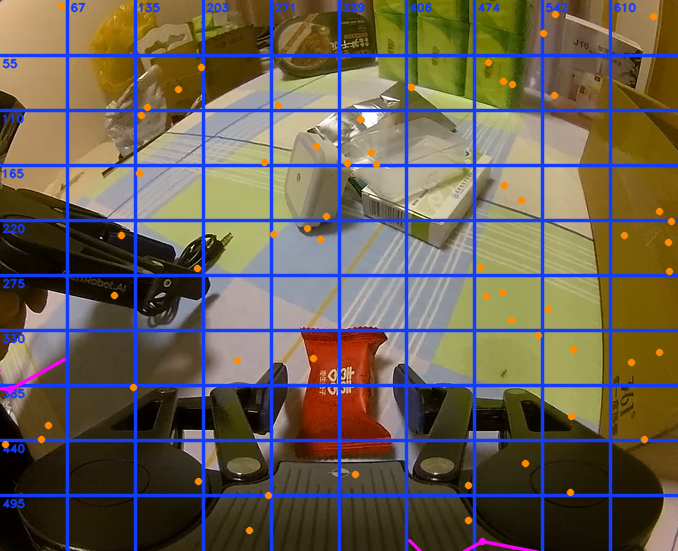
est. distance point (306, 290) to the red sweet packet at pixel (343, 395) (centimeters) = 10.2
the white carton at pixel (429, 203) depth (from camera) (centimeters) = 23.8
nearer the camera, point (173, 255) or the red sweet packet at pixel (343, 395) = red sweet packet at pixel (343, 395)
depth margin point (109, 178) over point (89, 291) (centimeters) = 25.7
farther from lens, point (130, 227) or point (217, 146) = point (217, 146)
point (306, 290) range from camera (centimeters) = 22.2
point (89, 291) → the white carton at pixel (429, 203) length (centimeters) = 22.7
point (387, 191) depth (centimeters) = 24.7
